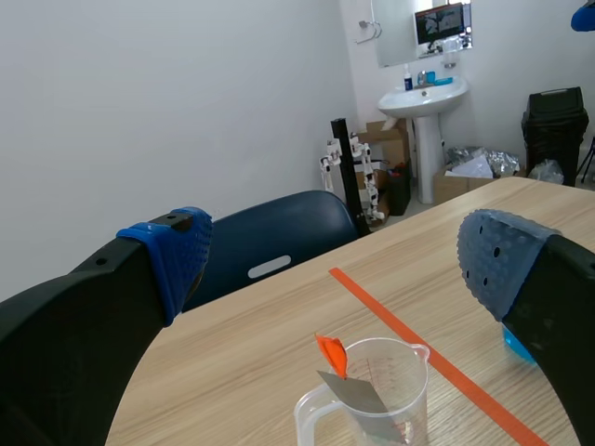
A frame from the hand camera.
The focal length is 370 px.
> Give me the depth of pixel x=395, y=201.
Roughly 244.4 centimetres from the viewpoint.
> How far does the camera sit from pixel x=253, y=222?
Roughly 86.3 centimetres from the viewpoint.
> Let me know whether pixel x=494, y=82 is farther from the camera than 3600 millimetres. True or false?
false
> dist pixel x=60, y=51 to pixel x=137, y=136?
Around 28.1 centimetres.
